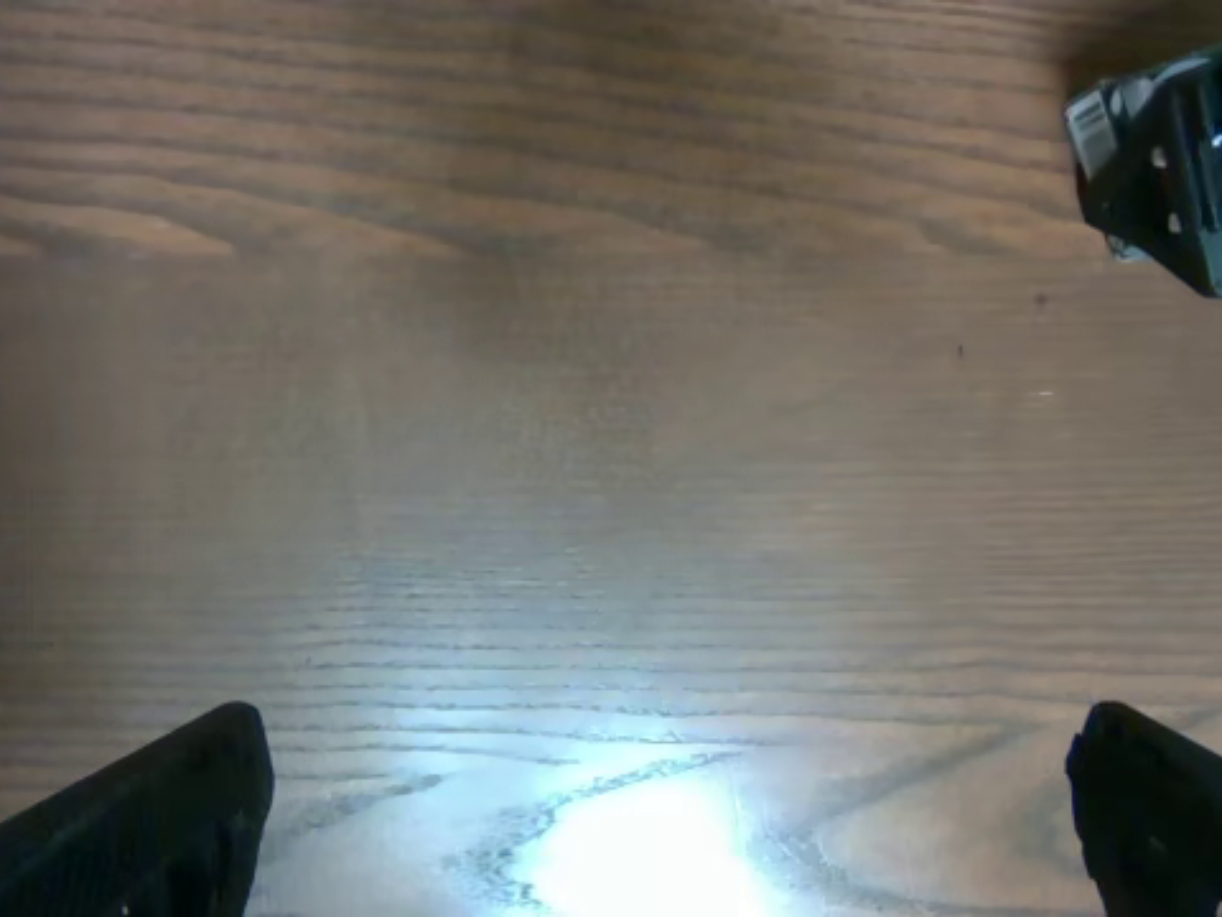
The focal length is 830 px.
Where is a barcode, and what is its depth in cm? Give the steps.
Position in the image: (1093, 131)
Opposite edges: (1080, 97), (1103, 167)
Size in pixels = √((1103 − 1080)² + (167 − 97)²) = 74 px
Physical size ≈ 2.8 cm
Depth = focal length × physical size ÷ size in pixels = 830 × 2.8 ÷ 74 = 31.4 cm
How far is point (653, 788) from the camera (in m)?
0.30
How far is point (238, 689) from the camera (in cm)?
28.2
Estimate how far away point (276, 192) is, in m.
0.28
